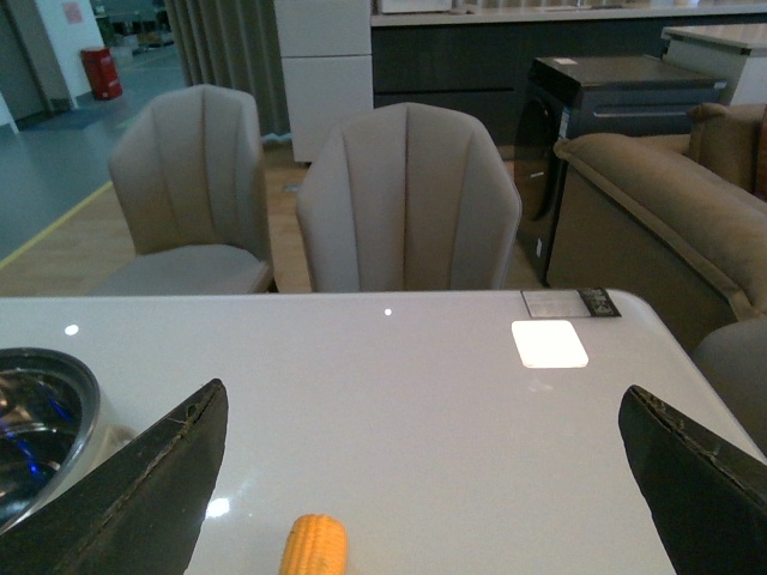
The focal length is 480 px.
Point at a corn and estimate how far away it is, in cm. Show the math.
Position in the image: (314, 545)
Endpoints: (285, 544), (348, 544)
Size in the image = 348 − 285 = 63 px
True size ≈ 4.9 cm
Distance from the camera = focal length × true size ÷ size in the image = 480 × 4.9 ÷ 63 = 37.3 cm
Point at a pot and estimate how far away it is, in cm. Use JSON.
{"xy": [36, 413], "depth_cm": 44.8}
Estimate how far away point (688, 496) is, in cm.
8.1
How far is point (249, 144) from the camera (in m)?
1.301
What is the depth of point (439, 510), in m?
0.461
